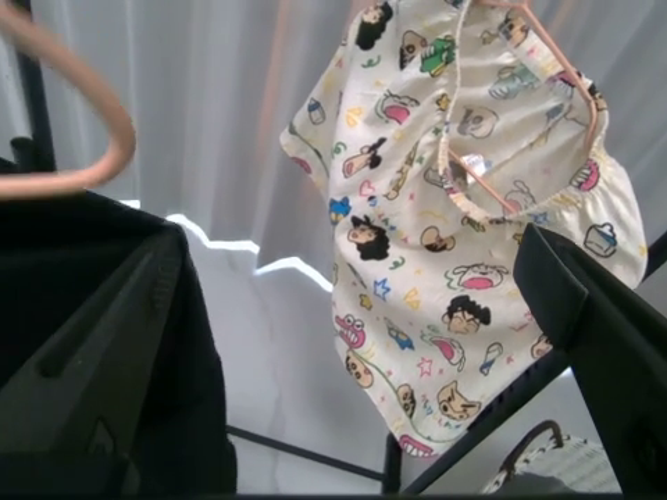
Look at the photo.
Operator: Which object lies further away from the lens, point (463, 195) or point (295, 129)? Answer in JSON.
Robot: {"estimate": "point (295, 129)"}
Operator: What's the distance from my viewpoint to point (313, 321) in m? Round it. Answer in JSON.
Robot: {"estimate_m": 1.36}
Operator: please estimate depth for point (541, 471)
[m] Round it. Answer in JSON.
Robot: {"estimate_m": 0.89}
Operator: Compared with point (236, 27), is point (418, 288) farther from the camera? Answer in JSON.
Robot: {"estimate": false}
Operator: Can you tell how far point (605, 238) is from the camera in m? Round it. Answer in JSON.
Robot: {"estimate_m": 0.31}
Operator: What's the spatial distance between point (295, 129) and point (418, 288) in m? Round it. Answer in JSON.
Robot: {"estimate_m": 0.32}
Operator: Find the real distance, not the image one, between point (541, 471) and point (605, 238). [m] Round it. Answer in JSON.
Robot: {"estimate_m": 0.76}
